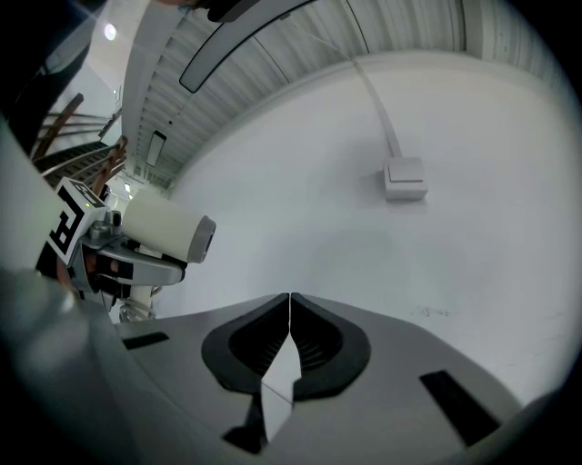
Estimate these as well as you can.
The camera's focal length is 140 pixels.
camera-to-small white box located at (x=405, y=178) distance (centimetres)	21
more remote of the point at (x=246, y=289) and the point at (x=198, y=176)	point at (x=198, y=176)
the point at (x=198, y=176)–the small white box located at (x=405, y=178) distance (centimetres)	149
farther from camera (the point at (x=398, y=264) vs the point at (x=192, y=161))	point at (x=192, y=161)
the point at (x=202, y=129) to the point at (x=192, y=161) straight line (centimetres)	55
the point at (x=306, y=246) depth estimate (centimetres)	32
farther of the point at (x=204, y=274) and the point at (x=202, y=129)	point at (x=202, y=129)
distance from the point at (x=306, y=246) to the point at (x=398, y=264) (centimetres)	20
